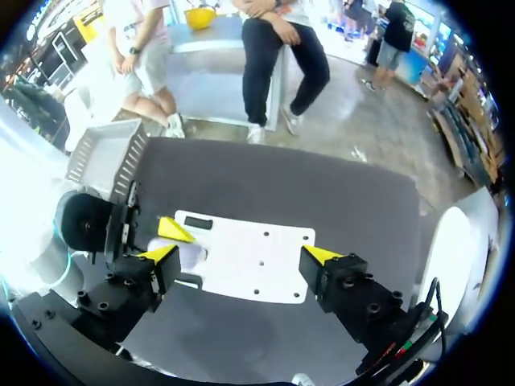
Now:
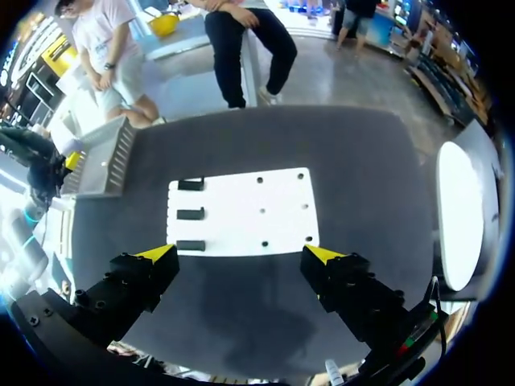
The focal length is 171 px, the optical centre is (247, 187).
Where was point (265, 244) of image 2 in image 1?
[256, 292]
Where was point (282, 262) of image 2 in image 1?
[269, 308]
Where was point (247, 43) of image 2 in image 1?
[281, 58]
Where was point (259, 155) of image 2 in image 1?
[270, 206]
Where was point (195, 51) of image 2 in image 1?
[226, 51]
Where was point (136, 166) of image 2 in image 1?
[143, 179]
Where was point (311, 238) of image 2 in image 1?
[298, 294]
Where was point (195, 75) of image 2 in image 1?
[221, 74]
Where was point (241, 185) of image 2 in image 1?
[247, 234]
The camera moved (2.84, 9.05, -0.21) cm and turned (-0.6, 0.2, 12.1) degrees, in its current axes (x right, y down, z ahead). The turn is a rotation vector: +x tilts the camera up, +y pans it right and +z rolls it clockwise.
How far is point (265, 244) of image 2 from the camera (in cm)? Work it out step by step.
Match in image 1: (256, 292)
Lens distortion: too large to triangulate
Depth by eye ≈ 29.1 cm
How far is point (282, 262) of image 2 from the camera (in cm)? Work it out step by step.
Match in image 1: (269, 308)
Lens distortion: too large to triangulate
Depth by eye ≈ 28.0 cm
